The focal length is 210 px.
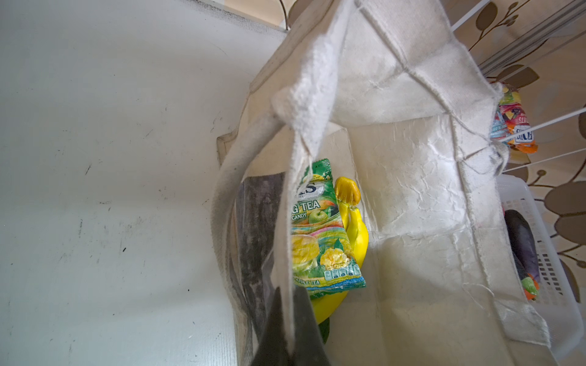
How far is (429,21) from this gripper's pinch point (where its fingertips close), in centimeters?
16.0

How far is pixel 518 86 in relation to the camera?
0.634m

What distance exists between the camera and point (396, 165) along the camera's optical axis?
25.0cm

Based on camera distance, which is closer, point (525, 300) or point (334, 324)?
point (525, 300)

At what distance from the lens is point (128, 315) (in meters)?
0.237

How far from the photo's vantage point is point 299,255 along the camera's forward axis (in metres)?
0.214

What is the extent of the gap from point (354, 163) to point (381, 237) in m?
0.112

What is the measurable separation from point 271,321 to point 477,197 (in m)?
0.256

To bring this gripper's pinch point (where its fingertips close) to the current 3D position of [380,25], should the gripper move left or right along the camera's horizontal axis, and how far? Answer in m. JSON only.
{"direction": "right", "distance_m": 0.053}

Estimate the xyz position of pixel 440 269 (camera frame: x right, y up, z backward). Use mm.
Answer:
(178, -96, -243)

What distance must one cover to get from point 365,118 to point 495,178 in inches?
5.73

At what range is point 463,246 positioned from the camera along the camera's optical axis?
0.772 ft

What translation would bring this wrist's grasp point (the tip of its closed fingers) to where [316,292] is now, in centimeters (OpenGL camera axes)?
(2.7, -5.5, -11.9)

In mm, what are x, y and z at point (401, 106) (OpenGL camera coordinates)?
(107, 70, -198)

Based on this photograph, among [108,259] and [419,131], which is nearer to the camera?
[419,131]

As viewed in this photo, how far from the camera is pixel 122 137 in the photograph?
0.287 m

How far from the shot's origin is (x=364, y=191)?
0.301m

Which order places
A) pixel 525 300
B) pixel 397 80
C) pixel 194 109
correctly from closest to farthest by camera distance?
pixel 397 80, pixel 525 300, pixel 194 109

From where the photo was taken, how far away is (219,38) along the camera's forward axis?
0.406 metres

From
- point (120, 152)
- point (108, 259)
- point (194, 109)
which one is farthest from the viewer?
point (194, 109)

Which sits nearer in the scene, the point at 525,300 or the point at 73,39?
the point at 525,300

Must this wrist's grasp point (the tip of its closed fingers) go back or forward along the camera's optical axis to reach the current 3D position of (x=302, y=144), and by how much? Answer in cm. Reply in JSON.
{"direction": "back", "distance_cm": 2.4}

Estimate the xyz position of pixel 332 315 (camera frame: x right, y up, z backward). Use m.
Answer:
(0.057, -0.175, -0.289)

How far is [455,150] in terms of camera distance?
204mm

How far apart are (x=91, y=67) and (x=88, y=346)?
0.339 meters

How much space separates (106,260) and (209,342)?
0.158 m

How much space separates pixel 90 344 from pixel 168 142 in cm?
24.1
